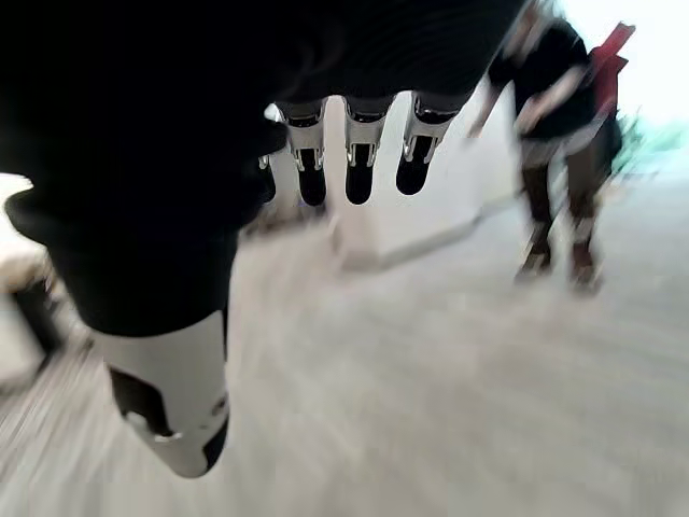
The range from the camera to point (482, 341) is 107 centimeters.
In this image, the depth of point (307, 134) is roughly 18 centimeters.
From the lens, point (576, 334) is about 102 centimeters away.
